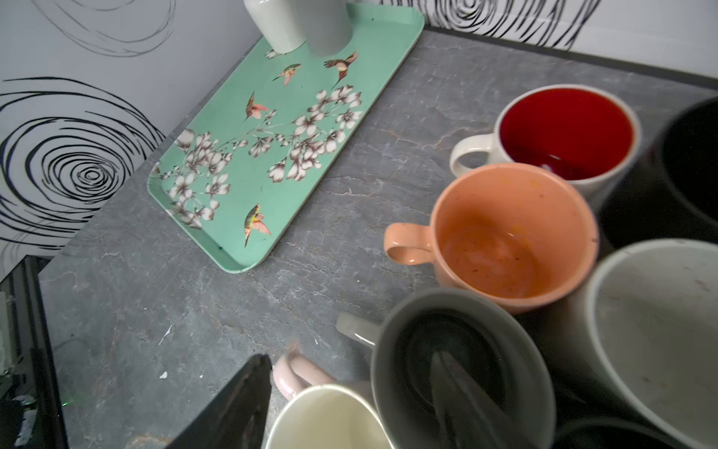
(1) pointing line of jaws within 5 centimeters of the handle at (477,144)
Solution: No
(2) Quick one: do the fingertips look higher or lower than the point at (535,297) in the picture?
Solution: Lower
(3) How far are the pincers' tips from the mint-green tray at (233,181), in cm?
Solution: Around 35.3 centimeters
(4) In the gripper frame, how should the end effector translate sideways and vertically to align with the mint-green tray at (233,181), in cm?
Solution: Left: 17.4 centimeters / down: 3.1 centimeters
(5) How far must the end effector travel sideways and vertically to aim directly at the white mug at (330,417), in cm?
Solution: Left: 1.4 centimeters / down: 11.8 centimeters
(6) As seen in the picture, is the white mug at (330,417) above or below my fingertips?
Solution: Below
